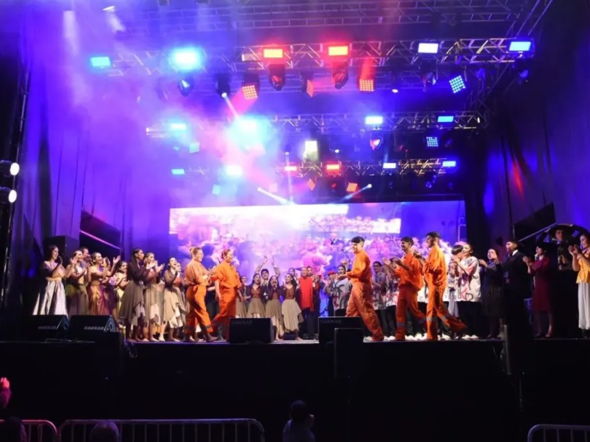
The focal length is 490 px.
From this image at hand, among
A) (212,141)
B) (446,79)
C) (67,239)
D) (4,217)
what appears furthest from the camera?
(212,141)

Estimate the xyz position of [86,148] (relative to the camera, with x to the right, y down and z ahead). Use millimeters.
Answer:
(-5509, -1925, 12973)

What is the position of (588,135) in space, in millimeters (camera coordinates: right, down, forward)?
(5817, -1700, 9899)

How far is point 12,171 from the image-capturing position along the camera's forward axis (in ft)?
27.7

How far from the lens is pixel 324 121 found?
1630 centimetres

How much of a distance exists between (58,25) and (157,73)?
2.93m

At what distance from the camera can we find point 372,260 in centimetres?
1763

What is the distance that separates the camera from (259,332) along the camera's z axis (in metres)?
7.57

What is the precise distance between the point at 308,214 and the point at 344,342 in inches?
512

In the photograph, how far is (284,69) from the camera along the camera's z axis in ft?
41.4

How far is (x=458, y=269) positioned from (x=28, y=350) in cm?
771

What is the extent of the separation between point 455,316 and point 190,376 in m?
5.82

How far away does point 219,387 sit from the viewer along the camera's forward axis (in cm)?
679

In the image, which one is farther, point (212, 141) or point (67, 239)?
point (212, 141)

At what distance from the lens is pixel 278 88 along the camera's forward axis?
12448 mm

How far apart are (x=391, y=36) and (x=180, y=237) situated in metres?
10.6

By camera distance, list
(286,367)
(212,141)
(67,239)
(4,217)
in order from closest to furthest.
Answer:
(286,367) → (4,217) → (67,239) → (212,141)

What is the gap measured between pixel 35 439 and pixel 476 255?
14580 millimetres

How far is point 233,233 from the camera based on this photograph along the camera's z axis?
60.2 ft

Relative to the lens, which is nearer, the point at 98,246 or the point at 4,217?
the point at 4,217

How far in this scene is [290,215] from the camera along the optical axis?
18.4 meters

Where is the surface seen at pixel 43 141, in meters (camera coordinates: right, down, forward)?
(-5.39, -1.71, 10.49)

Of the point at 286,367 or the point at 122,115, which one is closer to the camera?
the point at 286,367
